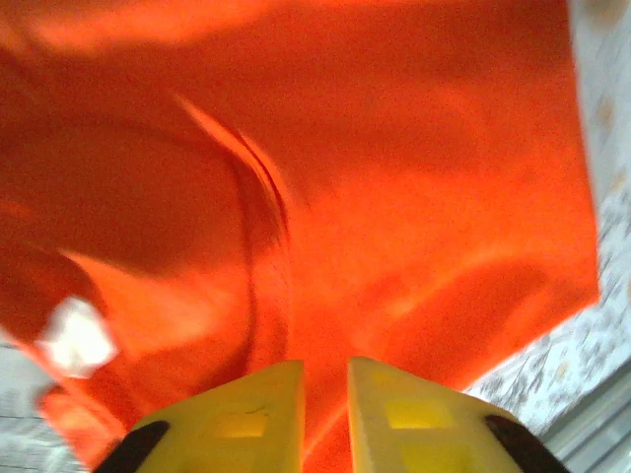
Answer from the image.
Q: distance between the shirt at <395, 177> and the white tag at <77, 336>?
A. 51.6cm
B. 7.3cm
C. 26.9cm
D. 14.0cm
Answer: D.
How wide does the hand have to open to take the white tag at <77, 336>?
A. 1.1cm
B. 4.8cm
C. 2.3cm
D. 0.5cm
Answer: C.
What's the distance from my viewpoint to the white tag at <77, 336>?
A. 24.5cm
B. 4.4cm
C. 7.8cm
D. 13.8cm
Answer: D.
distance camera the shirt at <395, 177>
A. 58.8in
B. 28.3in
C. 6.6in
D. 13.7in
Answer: C.
